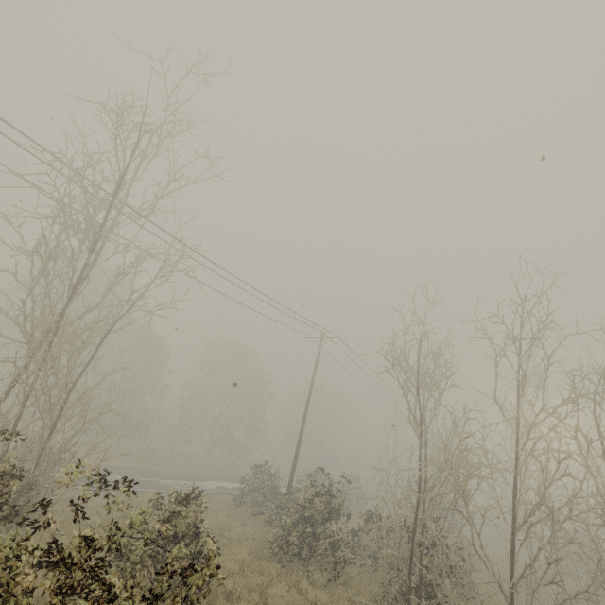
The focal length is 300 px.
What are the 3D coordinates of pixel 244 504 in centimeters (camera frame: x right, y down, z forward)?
(-389, 1352, 2027)

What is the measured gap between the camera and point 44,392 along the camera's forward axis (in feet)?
32.3

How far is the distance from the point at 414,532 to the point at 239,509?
13767mm

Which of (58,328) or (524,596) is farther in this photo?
(524,596)

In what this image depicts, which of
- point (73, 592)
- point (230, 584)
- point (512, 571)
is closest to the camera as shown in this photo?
point (73, 592)

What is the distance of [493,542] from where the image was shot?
30.2 meters

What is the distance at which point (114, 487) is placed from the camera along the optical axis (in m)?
4.42

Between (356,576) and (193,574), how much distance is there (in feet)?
44.1

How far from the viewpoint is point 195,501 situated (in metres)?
9.52

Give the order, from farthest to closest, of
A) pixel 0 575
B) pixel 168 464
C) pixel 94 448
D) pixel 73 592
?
pixel 168 464
pixel 94 448
pixel 73 592
pixel 0 575

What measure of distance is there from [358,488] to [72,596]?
3210 cm

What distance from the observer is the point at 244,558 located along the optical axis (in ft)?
40.0

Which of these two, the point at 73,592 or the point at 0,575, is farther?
the point at 73,592

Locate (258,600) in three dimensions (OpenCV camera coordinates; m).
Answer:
(-1.35, 9.17, 9.30)

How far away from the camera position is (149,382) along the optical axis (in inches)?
1347

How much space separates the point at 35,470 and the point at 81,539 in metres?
7.65

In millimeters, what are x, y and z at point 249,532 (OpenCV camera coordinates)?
(-2717, 11711, 15391)

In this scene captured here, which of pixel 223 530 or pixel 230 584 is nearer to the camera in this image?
pixel 230 584

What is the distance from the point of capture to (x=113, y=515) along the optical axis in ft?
43.5

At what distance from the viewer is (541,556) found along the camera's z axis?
93.5ft
